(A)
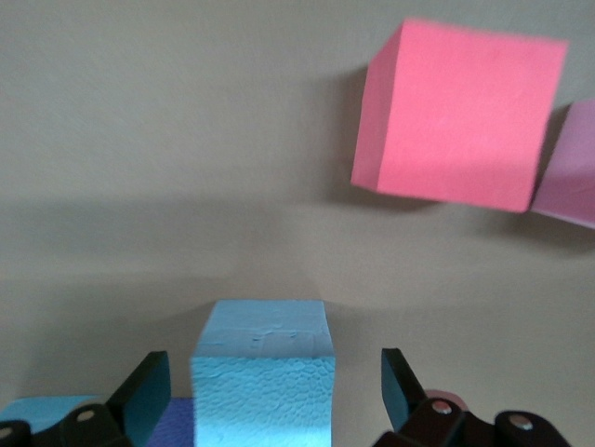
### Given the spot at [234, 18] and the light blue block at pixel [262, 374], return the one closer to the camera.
the light blue block at pixel [262, 374]

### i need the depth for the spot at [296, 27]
17.8 cm

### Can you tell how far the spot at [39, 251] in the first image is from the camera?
19.5 cm

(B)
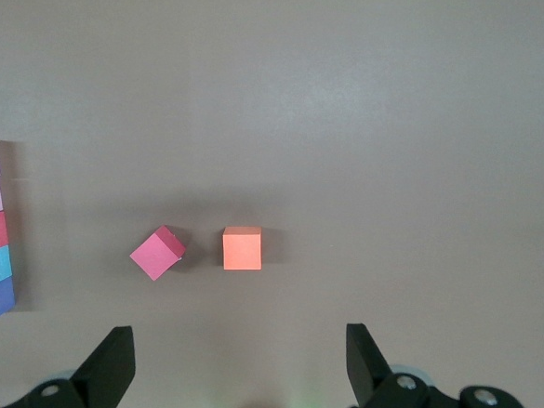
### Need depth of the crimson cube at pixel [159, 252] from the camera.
58.3 cm

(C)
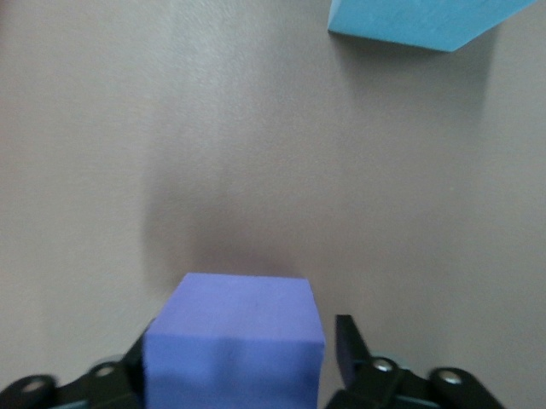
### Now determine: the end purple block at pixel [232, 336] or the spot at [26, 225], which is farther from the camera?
the spot at [26, 225]

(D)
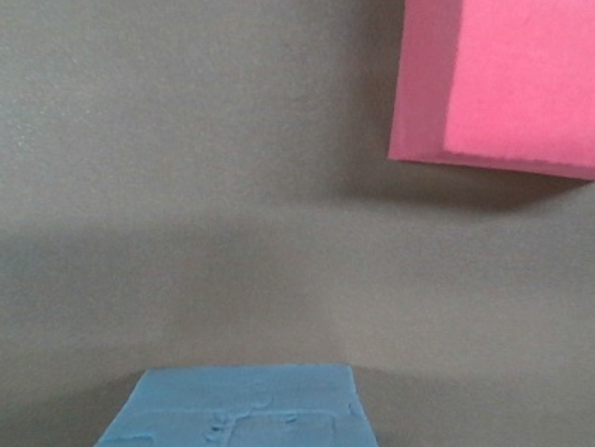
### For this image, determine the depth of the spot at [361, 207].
16.3 cm

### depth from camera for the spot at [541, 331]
16.7 cm

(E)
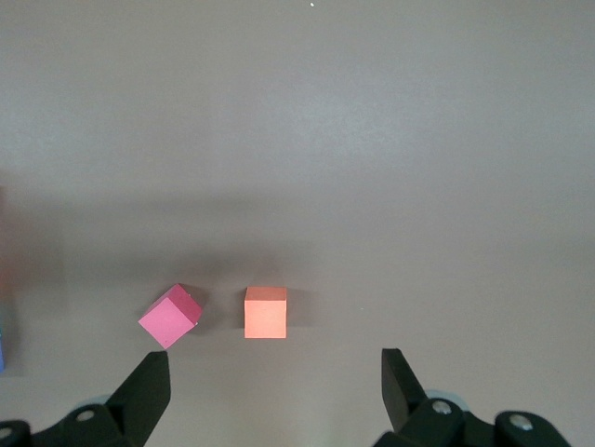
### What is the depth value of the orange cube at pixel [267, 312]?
52.8 cm

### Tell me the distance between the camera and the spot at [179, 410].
61.5 cm

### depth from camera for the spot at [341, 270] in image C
16.4 cm

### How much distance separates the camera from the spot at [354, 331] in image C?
13.5 cm

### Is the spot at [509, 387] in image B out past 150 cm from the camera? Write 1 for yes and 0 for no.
0

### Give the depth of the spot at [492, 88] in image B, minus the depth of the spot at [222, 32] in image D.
45.1 cm

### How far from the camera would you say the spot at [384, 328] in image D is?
16.7 cm

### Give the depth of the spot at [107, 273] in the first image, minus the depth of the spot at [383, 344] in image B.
-48.9 cm

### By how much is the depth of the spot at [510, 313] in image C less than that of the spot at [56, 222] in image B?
46.2 cm

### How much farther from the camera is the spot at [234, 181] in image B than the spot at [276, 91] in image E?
10.1 cm

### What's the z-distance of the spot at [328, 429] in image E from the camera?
63.7 cm

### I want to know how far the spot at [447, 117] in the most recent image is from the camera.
54.5 cm

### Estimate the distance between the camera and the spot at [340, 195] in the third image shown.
15.9 cm

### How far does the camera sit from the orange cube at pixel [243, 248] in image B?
58.7 cm

